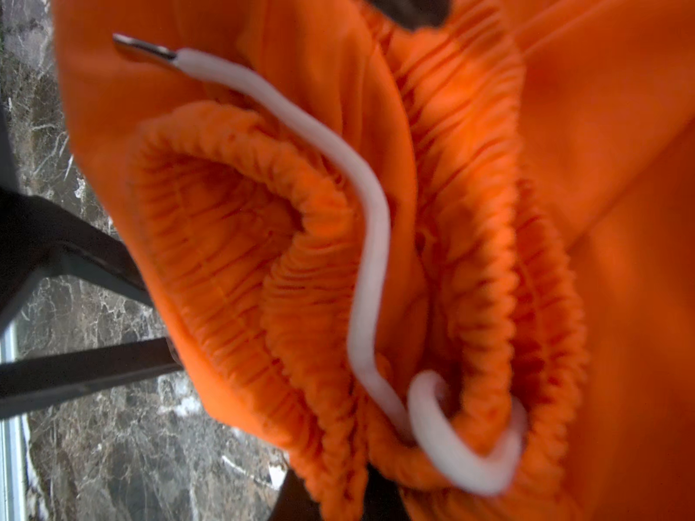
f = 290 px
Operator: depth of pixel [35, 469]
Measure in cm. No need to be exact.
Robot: roughly 17 cm
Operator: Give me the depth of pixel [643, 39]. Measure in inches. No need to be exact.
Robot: roughly 3 in
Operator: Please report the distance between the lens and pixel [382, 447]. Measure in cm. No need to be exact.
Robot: roughly 7 cm
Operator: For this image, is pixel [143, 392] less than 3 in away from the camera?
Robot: no
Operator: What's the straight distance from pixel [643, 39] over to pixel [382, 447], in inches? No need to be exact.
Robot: roughly 4 in
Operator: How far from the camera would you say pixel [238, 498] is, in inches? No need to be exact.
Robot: roughly 5 in
